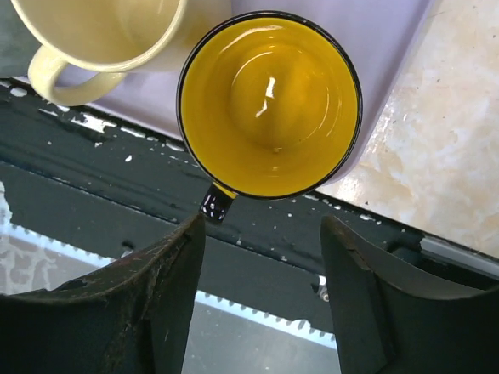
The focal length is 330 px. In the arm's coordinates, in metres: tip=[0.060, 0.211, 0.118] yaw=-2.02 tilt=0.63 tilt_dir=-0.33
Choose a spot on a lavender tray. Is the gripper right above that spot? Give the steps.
Lavender tray: at (375, 12)
Going straight down, the gripper lands at: (278, 172)
Gap right in the picture ≈ 0.062 m
Gap up in the picture ≈ 0.110 m
Picture right, in the arm's axes = (cos(yaw), sin(yaw)) = (cos(-2.02), sin(-2.02)) = (-0.434, -0.901)
Picture up, in the arm's axes = (-sin(yaw), cos(yaw)) = (0.901, -0.434)
Move = gap right × picture right + gap up × picture up = 0.062 × (-0.434, -0.901) + 0.110 × (0.901, -0.434) = (0.072, -0.104) m
Target = tip + move = (0.060, 0.211) + (0.072, -0.104) = (0.132, 0.107) m
Length of the move = √(0.072² + (-0.104)²) = 0.126 m
Lined up (within 0.02 m)? 0.126 ≥ 0.02, so no
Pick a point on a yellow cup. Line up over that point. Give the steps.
Yellow cup: at (270, 100)
Going straight down, the gripper lands at: (278, 172)
Gap right in the picture ≈ -0.005 m
Gap up in the picture ≈ 0.053 m
Picture right, in the arm's axes = (cos(yaw), sin(yaw)) = (cos(-2.02), sin(-2.02)) = (-0.434, -0.901)
Picture up, in the arm's axes = (-sin(yaw), cos(yaw)) = (0.901, -0.434)
Move = gap right × picture right + gap up × picture up = -0.005 × (-0.434, -0.901) + 0.053 × (0.901, -0.434) = (0.050, -0.018) m
Target = tip + move = (0.060, 0.211) + (0.050, -0.018) = (0.110, 0.193) m
Length of the move = √(0.050² + (-0.018)²) = 0.053 m
Lined up already (within 0.02 m)? 0.053 ≥ 0.02, so no
